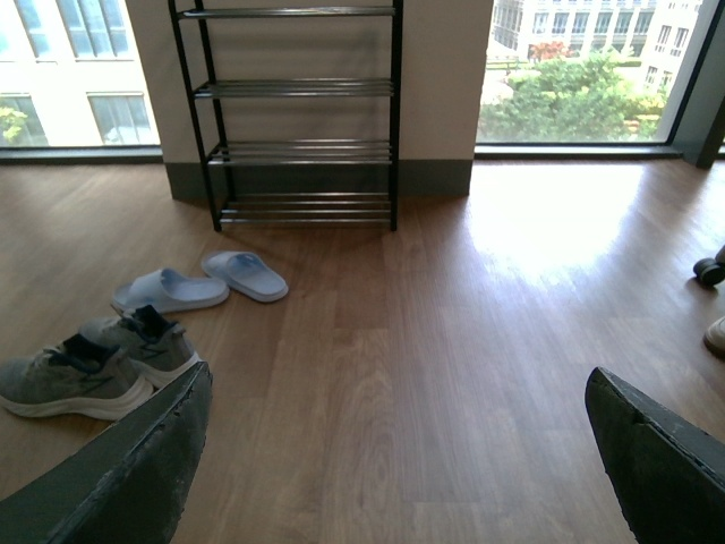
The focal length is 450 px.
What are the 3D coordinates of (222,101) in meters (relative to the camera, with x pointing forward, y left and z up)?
(1.276, 0.398, 0.500)

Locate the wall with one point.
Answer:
(443, 91)

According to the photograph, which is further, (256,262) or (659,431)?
(256,262)

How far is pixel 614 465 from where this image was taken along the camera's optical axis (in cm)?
8.8

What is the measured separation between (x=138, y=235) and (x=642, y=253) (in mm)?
1312

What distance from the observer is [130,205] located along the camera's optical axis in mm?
1356

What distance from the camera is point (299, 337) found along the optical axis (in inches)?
34.35

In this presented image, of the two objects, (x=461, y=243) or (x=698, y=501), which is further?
(x=461, y=243)

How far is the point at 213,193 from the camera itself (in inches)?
50.68

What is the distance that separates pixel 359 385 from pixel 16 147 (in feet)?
5.905

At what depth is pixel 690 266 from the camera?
3.555ft

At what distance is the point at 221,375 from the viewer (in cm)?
78.8

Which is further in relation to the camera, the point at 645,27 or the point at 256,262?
the point at 645,27

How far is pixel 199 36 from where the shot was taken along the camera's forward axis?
1163 millimetres

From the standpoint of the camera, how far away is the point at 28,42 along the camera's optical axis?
1595 mm

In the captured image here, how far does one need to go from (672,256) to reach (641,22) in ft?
3.186

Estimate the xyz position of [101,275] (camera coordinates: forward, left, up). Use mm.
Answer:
(1042, 607, 3)

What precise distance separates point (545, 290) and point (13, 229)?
1.403 m
